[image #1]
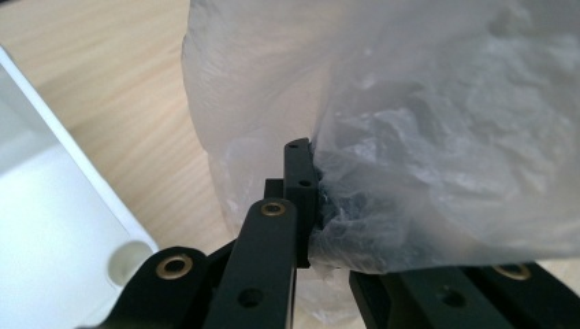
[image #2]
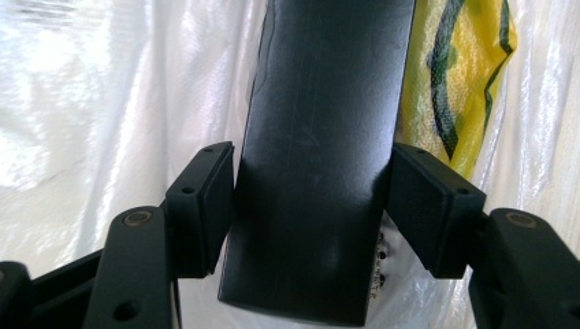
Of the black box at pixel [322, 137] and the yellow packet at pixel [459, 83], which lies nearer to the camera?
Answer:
black box
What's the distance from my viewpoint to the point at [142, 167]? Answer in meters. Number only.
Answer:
0.155
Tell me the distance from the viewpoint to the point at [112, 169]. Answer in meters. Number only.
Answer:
0.156
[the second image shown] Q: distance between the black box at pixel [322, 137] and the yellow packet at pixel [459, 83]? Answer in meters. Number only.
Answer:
0.073
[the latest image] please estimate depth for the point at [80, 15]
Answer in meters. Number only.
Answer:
0.159
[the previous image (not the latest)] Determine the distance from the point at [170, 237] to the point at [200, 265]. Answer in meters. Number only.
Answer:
0.142
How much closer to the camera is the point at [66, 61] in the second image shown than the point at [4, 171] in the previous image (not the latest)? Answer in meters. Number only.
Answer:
0.047
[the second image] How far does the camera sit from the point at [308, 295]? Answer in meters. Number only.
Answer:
0.094
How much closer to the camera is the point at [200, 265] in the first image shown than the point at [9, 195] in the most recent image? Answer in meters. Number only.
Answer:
0.099
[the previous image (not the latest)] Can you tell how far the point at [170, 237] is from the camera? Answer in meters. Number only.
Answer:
0.188
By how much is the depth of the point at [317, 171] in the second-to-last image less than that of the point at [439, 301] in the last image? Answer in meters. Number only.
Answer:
0.051
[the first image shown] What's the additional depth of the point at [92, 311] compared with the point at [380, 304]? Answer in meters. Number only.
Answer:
0.099
